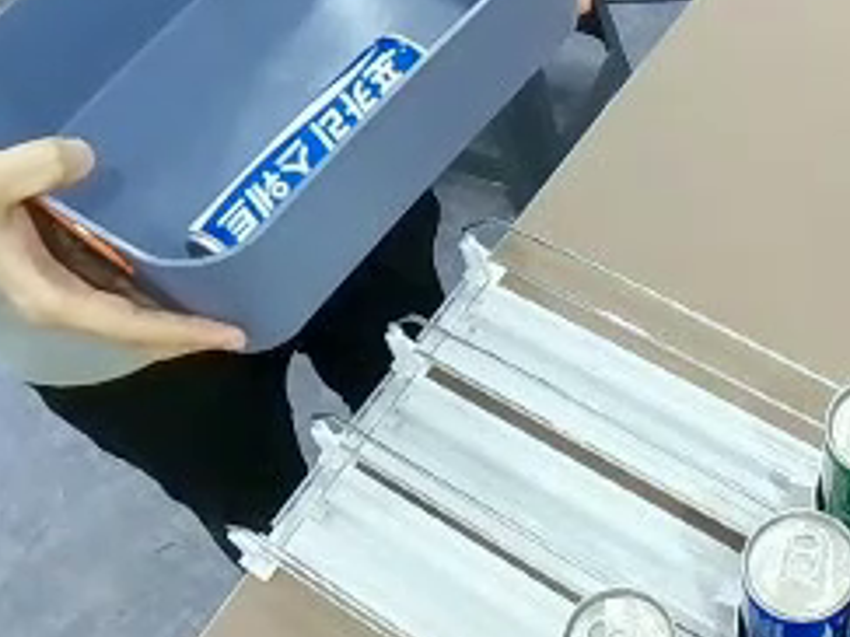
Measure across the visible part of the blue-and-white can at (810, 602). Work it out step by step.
Real size: about 4.6 cm
Edges: (742, 586), (848, 611)
Size in pixels = sqrt((848 - 742)^2 + (611 - 586)^2) = 109 px
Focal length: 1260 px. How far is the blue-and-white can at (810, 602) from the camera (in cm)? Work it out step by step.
Depth = focal length * real size / size in pixels = 1260 * 4.6 / 109 = 53.2 cm
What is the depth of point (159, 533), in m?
1.787
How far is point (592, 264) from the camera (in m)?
0.776
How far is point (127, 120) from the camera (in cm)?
60.2
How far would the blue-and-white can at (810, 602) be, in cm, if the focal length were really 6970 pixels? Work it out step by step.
Depth = focal length * real size / size in pixels = 6970 * 4.6 / 109 = 294.1 cm
